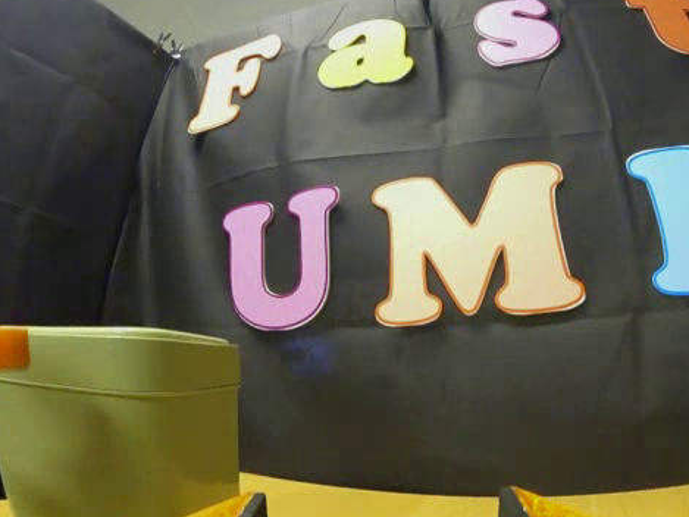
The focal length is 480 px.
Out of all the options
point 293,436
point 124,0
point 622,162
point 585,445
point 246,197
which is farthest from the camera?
point 124,0

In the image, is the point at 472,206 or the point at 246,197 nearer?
the point at 472,206

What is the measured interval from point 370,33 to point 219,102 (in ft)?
1.58

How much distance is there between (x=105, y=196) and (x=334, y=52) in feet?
2.44

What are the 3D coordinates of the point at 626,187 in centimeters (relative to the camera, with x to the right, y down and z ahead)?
(50.2, -15.4, 72.6)

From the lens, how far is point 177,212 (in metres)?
1.17

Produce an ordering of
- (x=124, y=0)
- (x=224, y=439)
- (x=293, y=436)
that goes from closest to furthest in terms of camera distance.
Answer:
(x=224, y=439) < (x=293, y=436) < (x=124, y=0)

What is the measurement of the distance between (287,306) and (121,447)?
678 millimetres

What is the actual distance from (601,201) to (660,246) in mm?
140

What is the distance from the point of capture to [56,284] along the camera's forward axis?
94.9 cm

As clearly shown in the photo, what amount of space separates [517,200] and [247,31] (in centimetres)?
109.5

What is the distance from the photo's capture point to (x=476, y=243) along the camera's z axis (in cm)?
82.2

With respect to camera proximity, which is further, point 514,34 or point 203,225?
point 203,225

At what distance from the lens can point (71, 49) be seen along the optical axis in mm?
965

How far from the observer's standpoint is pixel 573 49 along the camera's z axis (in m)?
0.85

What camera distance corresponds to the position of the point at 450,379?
776 millimetres

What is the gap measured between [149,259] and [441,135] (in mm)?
803

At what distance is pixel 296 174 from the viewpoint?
3.444 ft

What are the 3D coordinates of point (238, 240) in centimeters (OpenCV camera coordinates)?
(-24.5, -5.0, 106.9)

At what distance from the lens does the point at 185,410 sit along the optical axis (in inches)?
13.28

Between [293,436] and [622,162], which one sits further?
[293,436]

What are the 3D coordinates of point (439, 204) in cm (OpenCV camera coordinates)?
(18.0, -11.7, 87.6)

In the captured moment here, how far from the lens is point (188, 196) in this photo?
117.4cm
